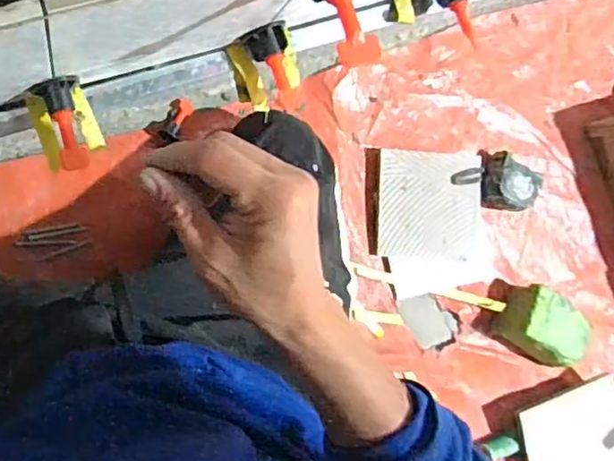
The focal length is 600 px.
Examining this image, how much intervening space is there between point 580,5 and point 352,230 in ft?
1.616

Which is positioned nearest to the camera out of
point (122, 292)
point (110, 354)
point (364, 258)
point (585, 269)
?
point (110, 354)

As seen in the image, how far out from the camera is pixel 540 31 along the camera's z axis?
39.36 inches

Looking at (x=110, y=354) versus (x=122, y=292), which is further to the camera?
(x=122, y=292)

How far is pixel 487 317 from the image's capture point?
96.5cm

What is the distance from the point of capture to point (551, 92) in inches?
40.26

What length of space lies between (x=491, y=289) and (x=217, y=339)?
0.552 m

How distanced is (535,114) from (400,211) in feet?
0.910

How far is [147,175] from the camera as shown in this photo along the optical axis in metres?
0.307

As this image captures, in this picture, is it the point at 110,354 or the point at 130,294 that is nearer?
the point at 110,354

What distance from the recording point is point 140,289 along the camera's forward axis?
58.6 centimetres

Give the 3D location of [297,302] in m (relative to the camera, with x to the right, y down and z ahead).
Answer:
(-0.009, 0.036, 0.330)

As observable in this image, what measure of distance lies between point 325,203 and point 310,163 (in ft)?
0.164

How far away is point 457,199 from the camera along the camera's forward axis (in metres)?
0.940

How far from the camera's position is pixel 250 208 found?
0.300 meters

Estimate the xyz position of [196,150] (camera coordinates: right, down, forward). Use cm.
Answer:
(-5.8, -4.1, 30.2)

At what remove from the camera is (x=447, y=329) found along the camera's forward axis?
3.110 feet

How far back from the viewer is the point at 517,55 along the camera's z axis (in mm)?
986

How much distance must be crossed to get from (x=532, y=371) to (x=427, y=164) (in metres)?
0.330

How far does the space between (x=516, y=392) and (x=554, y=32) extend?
0.533 metres

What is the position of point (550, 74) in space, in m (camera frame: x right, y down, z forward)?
(0.350, -0.243, 1.017)

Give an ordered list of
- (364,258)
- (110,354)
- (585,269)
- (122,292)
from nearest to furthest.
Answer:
(110,354), (122,292), (364,258), (585,269)
